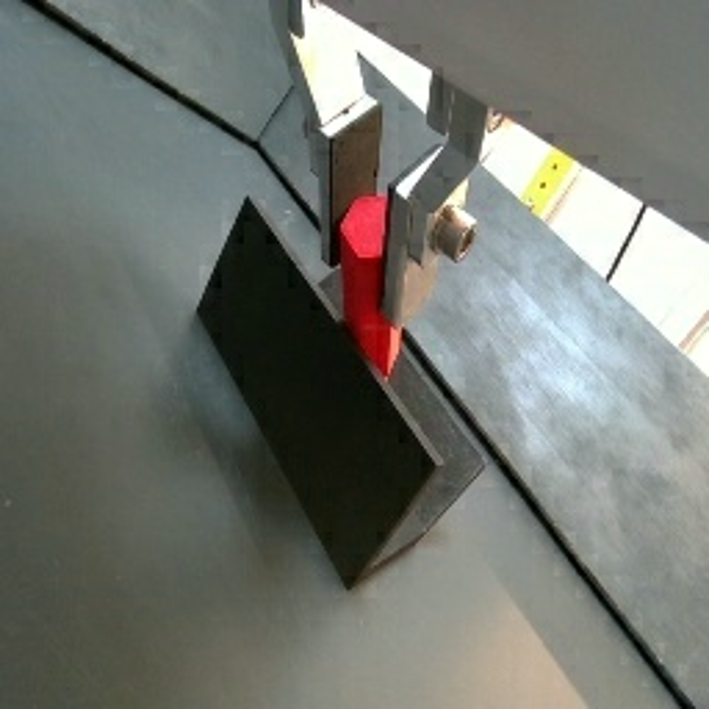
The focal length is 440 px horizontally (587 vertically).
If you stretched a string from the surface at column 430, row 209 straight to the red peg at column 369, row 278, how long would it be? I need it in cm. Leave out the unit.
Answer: 3.8
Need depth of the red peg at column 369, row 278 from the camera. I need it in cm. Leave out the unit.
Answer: 14.1
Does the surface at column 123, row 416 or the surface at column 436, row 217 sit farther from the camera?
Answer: surface at column 123, row 416
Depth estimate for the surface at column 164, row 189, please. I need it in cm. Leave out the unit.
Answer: 27.0
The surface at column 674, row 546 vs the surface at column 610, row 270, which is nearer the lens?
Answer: surface at column 674, row 546
